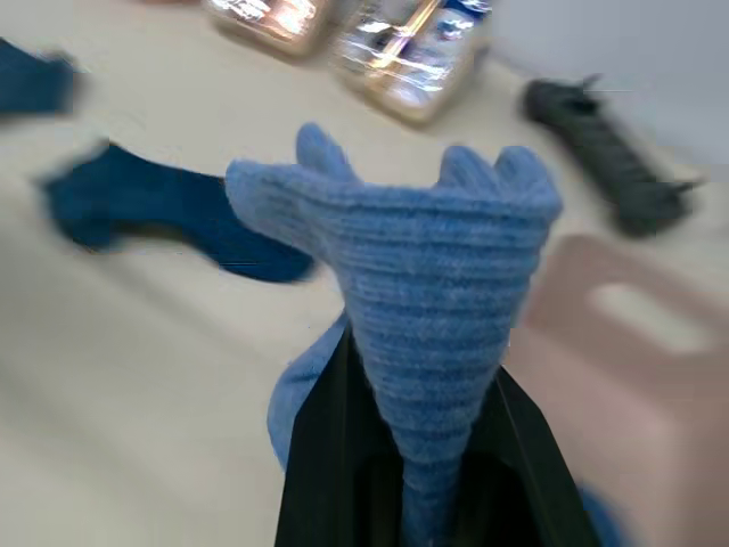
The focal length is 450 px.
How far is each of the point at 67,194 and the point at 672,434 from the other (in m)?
0.433

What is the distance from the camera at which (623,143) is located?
1.452 feet

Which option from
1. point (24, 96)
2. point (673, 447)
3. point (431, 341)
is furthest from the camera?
point (24, 96)

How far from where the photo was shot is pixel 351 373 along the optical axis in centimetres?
6.5

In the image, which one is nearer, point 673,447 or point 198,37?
point 673,447

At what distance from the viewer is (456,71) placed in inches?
16.79

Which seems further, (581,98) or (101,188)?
(581,98)

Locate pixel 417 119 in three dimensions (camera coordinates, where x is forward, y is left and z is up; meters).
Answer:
(0.433, -0.053, 0.149)

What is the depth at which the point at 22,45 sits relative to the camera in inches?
15.57

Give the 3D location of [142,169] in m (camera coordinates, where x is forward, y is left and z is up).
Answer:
(0.328, 0.163, 0.077)

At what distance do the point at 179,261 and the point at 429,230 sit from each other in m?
0.275

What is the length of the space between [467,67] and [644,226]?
22.2 cm

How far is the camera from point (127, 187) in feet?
1.040

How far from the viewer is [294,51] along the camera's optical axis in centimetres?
46.8

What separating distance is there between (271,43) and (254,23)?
2.7 cm

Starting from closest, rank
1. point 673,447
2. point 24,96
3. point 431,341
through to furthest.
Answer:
1. point 431,341
2. point 673,447
3. point 24,96

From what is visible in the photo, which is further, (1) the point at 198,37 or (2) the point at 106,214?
(1) the point at 198,37

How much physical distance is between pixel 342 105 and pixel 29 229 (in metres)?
0.279

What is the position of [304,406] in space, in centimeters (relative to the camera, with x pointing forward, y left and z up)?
(6.4, 0.8, -1.9)

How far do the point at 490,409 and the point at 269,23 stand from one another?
0.501m

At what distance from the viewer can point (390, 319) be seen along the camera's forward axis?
0.056m

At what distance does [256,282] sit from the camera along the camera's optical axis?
0.299 meters

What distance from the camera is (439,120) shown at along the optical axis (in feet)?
1.466
